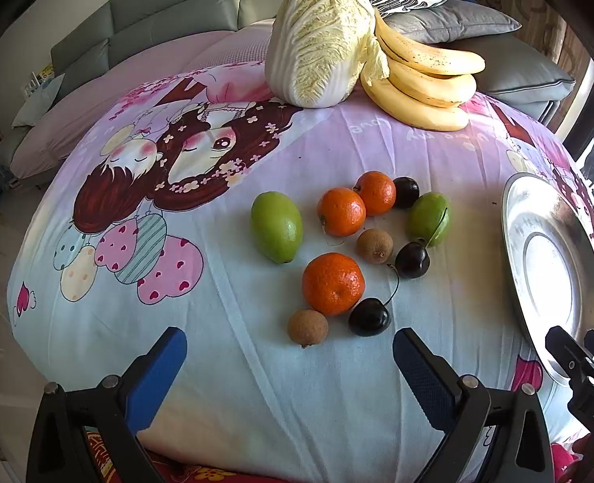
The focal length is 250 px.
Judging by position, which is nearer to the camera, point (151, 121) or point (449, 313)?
point (449, 313)

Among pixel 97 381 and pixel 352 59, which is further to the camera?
pixel 352 59

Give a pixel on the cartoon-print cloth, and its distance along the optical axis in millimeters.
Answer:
[329, 384], 138 millimeters

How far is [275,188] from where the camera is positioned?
8.46 inches

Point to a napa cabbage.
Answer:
(318, 50)

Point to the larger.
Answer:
(277,226)

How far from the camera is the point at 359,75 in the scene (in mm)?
233

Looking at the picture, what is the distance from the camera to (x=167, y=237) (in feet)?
0.651

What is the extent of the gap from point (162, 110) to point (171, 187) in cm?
17.7

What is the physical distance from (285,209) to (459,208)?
167 mm

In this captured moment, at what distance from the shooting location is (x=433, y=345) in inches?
5.64

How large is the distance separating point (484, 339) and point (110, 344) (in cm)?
31.5

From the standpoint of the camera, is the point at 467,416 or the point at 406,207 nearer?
the point at 467,416

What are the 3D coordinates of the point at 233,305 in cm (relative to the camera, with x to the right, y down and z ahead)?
(-4.6, 4.6, 16.8)

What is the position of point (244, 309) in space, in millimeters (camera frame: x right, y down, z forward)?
(-38, 48, 166)

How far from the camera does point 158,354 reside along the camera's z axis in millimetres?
78

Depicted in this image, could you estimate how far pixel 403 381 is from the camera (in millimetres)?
134

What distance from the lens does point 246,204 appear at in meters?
0.209

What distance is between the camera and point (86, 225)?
8.26 inches

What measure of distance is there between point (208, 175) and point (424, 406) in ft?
0.830
